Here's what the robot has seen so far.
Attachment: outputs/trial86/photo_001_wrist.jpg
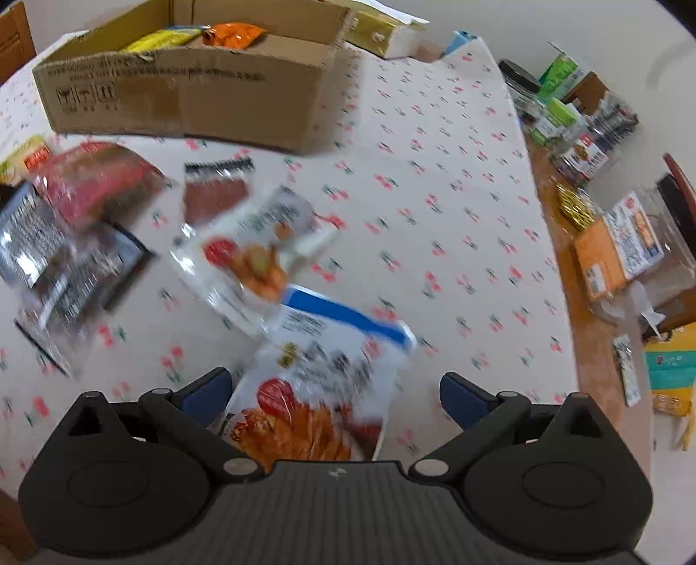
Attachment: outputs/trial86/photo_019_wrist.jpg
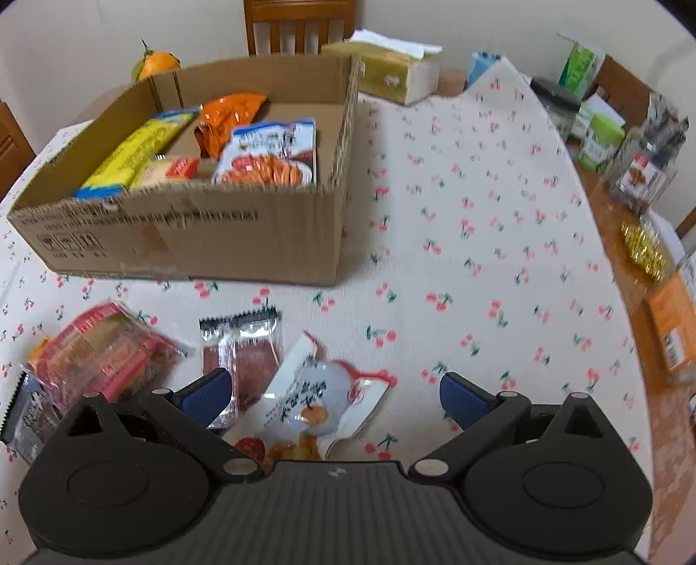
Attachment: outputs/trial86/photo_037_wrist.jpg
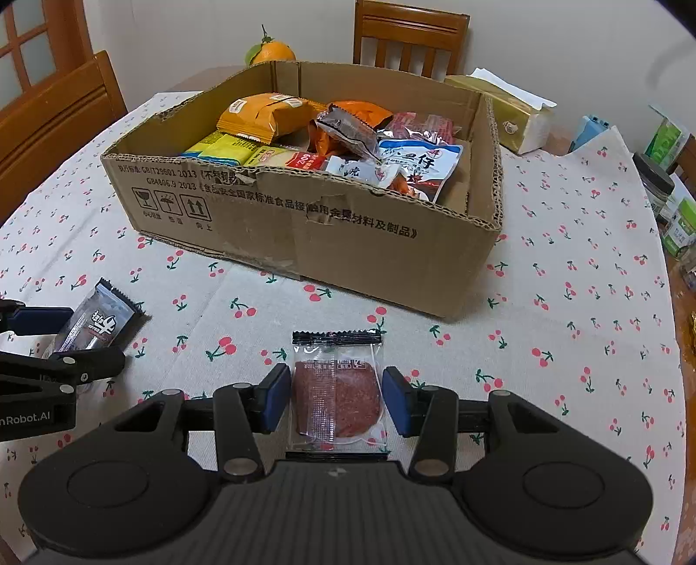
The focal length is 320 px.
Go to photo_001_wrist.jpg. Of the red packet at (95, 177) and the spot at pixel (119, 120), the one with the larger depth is the spot at pixel (119, 120).
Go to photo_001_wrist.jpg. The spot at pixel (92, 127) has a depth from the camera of nineteen centimetres.
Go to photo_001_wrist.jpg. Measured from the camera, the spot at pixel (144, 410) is seven centimetres away.
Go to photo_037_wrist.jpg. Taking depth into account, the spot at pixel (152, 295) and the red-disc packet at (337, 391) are fourteen centimetres apart.
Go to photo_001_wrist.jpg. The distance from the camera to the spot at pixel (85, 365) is thirteen centimetres.
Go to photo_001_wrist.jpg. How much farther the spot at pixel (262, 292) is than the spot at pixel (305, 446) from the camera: four centimetres.
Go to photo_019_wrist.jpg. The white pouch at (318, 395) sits fifteen centimetres from the camera.
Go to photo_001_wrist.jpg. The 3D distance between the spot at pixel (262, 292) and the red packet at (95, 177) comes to twelve centimetres.
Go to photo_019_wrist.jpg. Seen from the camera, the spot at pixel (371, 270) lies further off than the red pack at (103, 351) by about seven centimetres.
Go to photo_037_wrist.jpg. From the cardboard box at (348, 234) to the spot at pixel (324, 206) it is two centimetres.
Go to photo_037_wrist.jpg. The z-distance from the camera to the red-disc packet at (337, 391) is fourteen centimetres.
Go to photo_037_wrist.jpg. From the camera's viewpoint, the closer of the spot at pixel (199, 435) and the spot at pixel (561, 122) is the spot at pixel (199, 435).
